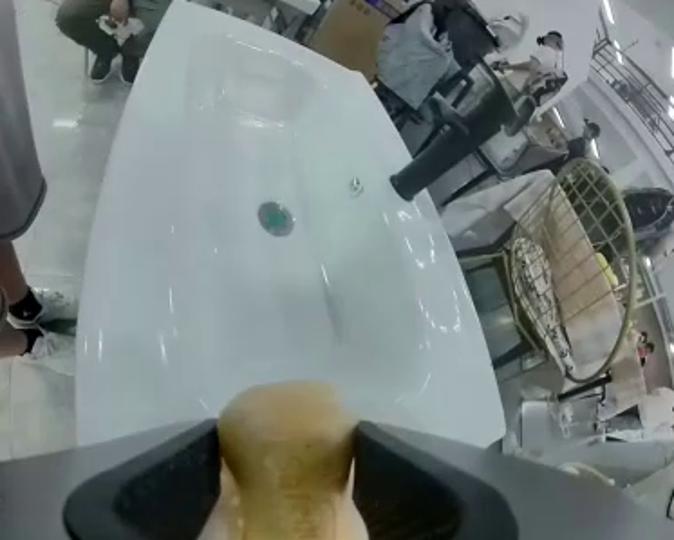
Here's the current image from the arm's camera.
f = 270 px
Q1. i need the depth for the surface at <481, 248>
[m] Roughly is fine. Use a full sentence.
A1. From the viewpoint of this photo, the surface at <481, 248> is 1.08 meters away.

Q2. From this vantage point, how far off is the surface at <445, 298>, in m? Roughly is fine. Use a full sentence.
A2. The distance between the lens and the surface at <445, 298> is 0.33 meters.

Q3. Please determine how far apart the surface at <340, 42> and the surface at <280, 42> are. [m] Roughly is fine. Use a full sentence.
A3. The distance of the surface at <340, 42> from the surface at <280, 42> is about 1.41 meters.

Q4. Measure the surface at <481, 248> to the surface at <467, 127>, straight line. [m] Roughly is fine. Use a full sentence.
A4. The surface at <467, 127> lies at a distance from the surface at <481, 248> of about 0.90 meters.

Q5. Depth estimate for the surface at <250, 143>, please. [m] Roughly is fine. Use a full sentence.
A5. Measured from the camera, the surface at <250, 143> is 0.40 meters away.

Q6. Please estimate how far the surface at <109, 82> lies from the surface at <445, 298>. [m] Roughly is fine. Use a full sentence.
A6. The distance separating the surface at <109, 82> and the surface at <445, 298> is roughly 1.81 meters.

